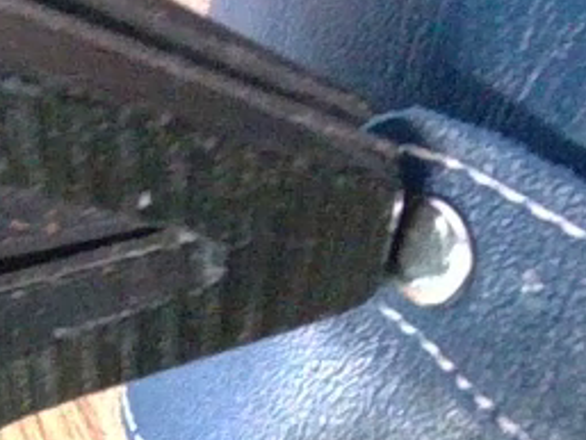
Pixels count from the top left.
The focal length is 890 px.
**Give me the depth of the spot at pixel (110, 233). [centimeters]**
about 8.2 centimeters

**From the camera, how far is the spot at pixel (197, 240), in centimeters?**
about 7.2 centimeters

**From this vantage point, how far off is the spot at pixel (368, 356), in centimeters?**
about 8.8 centimeters

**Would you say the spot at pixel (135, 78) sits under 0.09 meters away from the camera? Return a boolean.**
true

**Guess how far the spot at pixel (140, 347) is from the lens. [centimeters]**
about 7.3 centimeters

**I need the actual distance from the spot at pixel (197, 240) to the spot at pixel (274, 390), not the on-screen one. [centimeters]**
about 3.5 centimeters

